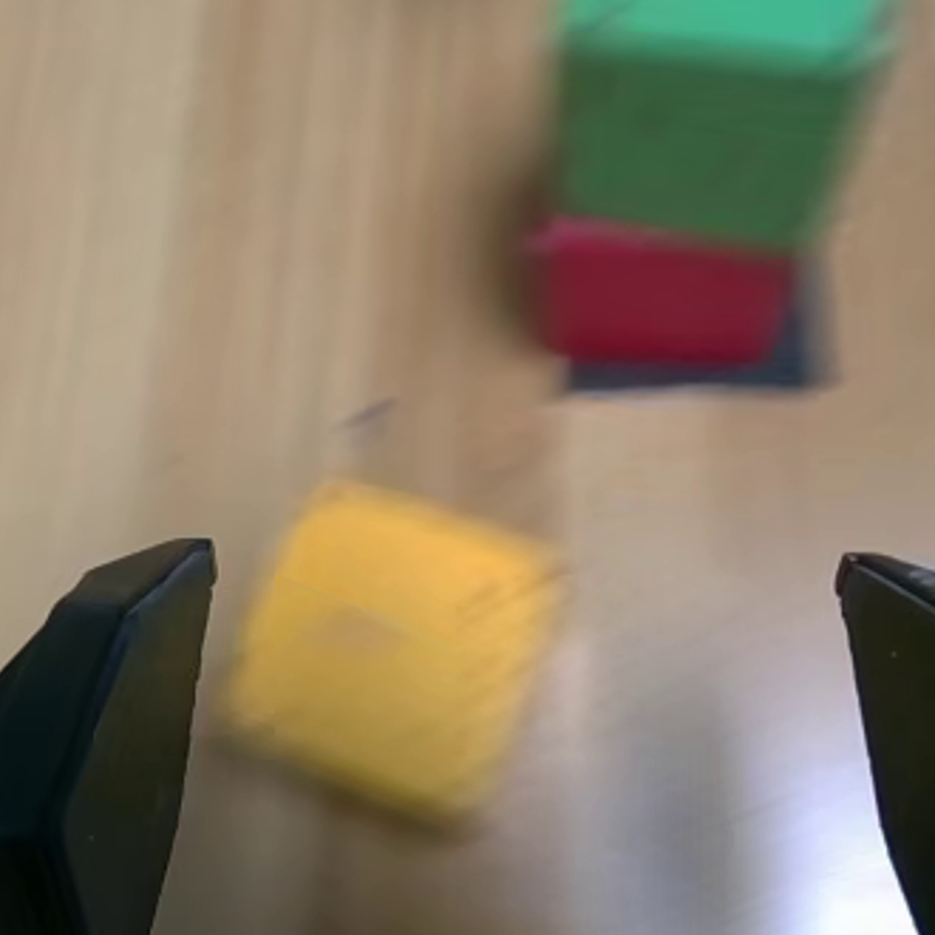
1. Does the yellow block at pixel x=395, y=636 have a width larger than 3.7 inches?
no
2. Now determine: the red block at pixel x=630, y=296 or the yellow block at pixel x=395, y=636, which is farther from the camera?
the red block
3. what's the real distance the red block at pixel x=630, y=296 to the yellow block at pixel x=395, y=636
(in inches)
2.9 inches
